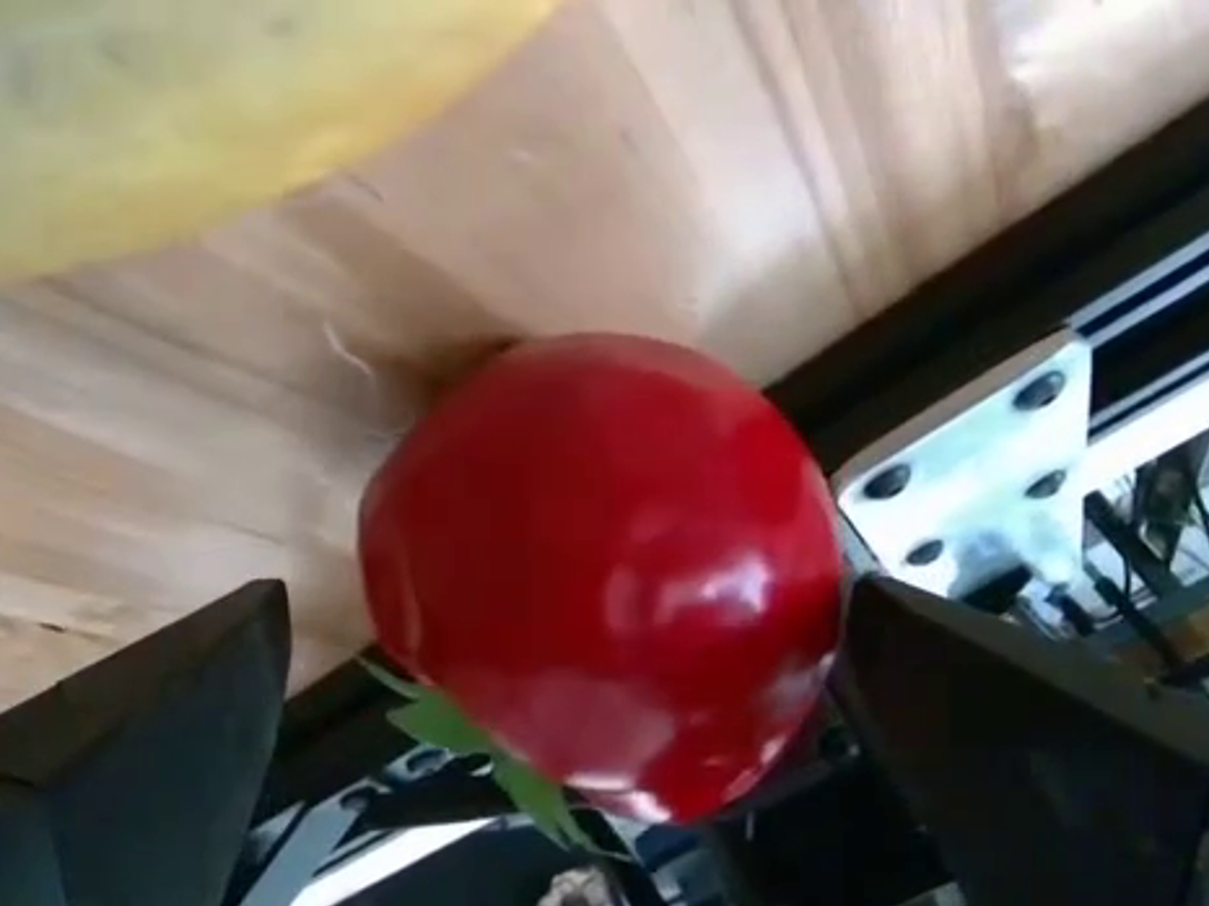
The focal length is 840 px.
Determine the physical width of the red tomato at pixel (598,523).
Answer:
2.4 inches
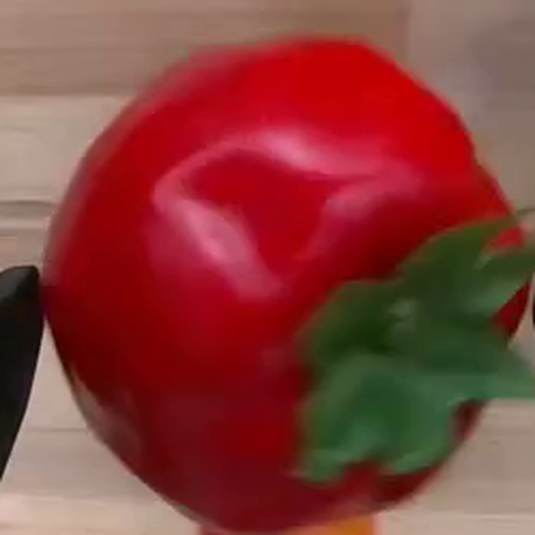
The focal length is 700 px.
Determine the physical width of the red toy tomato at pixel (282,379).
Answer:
2.7 inches
